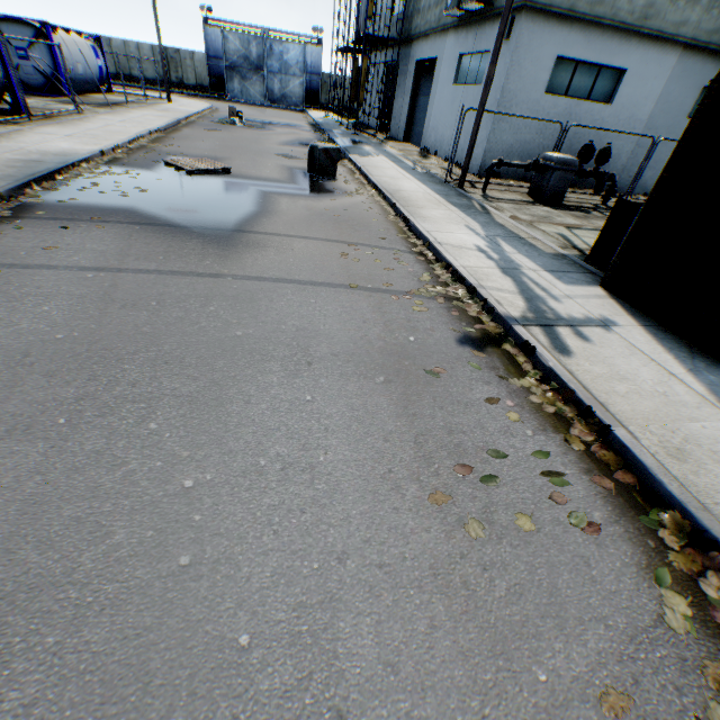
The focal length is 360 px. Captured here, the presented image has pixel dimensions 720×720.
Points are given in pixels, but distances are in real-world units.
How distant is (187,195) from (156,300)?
16.5 feet

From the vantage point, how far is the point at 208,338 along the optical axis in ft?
12.8

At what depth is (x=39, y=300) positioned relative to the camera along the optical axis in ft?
13.4

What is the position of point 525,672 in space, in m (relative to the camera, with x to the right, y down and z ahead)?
(0.87, 1.65, 1.90)

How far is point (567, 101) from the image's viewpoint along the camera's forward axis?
43.2ft

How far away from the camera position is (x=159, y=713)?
161 cm

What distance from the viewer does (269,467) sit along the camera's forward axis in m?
2.70

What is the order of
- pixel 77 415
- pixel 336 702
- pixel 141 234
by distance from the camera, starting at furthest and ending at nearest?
pixel 141 234 > pixel 77 415 > pixel 336 702

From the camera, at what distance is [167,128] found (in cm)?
1567

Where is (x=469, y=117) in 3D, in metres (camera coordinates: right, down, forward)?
(4.46, -9.86, 14.64)

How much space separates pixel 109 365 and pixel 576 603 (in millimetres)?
4118

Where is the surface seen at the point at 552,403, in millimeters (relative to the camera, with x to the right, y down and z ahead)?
(1991, 447, 3715)

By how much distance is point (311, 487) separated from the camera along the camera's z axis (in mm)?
2611

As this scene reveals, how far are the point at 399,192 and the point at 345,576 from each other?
33.4ft

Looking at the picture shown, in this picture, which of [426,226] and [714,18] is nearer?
[426,226]

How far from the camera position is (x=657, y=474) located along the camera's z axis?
2865 mm

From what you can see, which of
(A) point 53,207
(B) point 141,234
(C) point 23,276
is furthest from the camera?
(A) point 53,207

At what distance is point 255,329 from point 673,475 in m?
4.13

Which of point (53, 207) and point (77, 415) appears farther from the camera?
point (53, 207)

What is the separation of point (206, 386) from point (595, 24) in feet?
55.7

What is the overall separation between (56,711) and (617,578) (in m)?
3.11

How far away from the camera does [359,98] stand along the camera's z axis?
70.1 feet

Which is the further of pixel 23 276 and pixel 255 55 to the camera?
pixel 255 55
